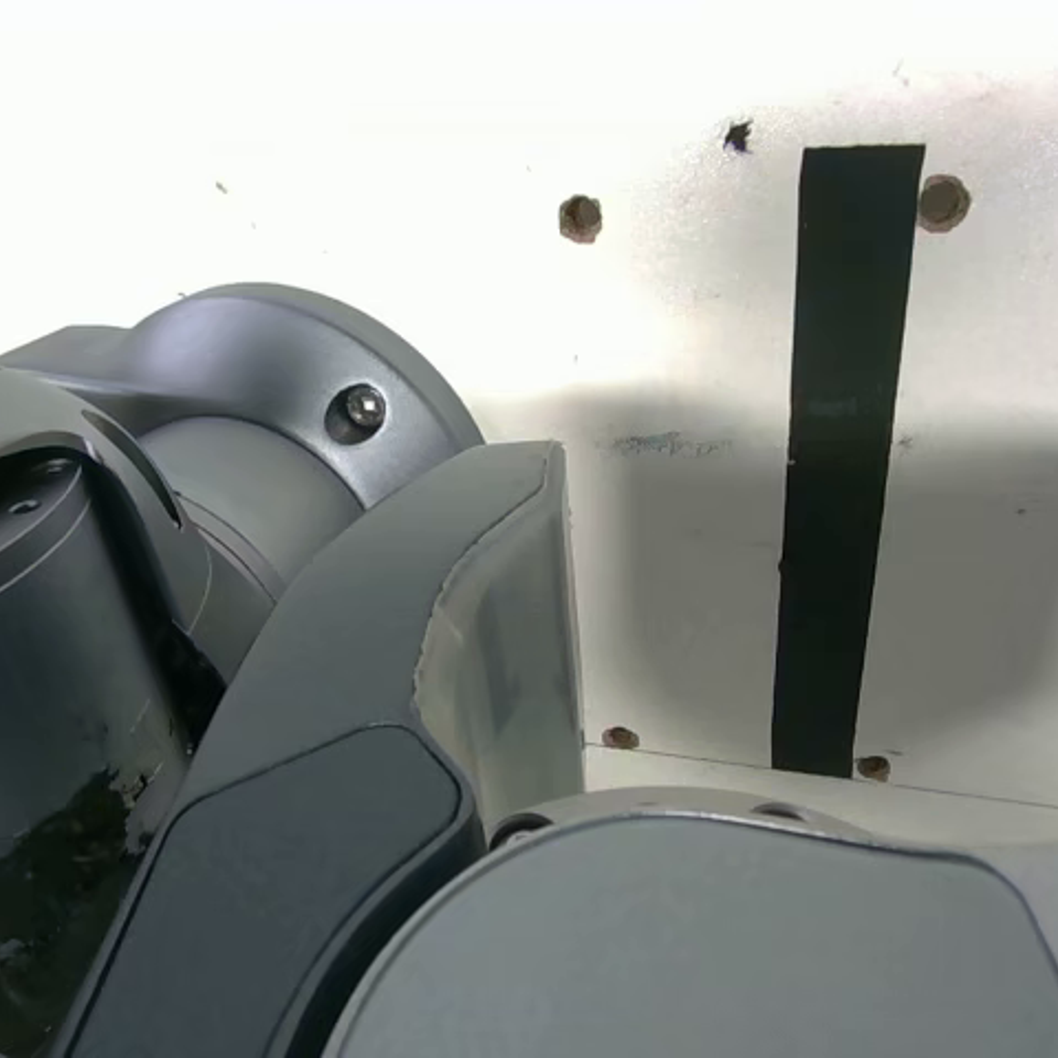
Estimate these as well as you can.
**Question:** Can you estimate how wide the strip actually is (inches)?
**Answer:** 0.8in

